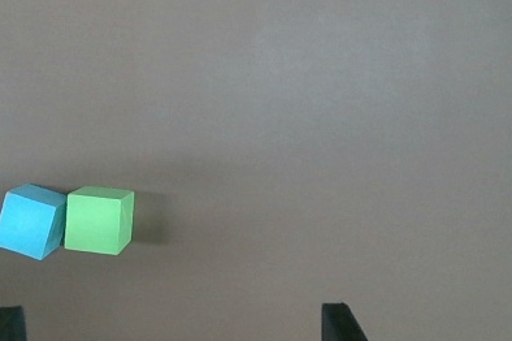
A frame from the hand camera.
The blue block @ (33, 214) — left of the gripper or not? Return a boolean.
True
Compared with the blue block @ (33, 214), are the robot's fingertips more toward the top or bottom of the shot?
Bottom
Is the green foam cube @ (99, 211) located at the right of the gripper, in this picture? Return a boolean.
False
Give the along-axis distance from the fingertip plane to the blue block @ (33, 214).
0.372 m
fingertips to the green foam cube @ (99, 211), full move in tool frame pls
Left: 0.101 m; down: 0.071 m; forward: 0.365 m
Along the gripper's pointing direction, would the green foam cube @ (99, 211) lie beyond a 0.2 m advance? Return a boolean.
True
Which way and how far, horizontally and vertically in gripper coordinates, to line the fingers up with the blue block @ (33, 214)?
Left: 0.174 m; down: 0.076 m
